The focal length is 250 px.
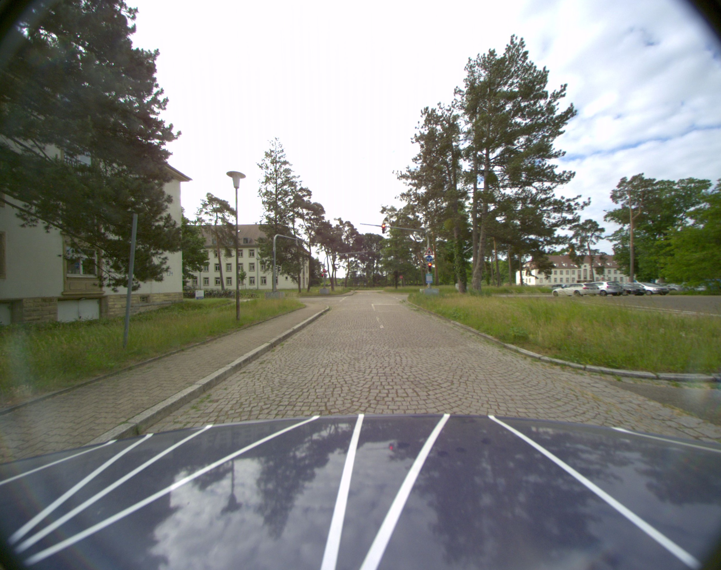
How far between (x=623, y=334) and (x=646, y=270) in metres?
112

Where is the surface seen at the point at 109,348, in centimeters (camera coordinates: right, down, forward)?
(-490, 117, 491)

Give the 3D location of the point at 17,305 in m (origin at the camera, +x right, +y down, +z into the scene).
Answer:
(-17.42, 0.88, 12.79)

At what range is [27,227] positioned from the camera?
1140cm

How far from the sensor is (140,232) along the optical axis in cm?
1019

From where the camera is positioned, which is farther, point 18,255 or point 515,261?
point 515,261

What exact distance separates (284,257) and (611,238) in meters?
91.3

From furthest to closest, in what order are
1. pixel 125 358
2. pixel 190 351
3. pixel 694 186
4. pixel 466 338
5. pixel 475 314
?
pixel 694 186
pixel 475 314
pixel 466 338
pixel 190 351
pixel 125 358

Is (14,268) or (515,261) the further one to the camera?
(515,261)

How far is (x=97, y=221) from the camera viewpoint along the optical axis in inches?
374

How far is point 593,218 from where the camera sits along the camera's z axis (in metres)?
78.0

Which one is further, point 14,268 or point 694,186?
point 694,186

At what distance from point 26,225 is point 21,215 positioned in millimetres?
3284

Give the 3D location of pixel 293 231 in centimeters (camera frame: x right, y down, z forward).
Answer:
(-1085, -896, 4012)

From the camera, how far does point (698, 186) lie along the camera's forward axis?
57258 mm

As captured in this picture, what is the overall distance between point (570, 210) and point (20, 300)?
34351 mm

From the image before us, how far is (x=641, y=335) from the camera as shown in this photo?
5628mm

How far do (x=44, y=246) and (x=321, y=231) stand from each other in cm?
3683

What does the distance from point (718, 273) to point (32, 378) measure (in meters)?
38.4

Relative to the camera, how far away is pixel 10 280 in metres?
12.4

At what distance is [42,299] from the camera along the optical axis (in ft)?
44.8

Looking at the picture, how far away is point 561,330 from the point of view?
7.02 meters

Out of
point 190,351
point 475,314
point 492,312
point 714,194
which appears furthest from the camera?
point 714,194
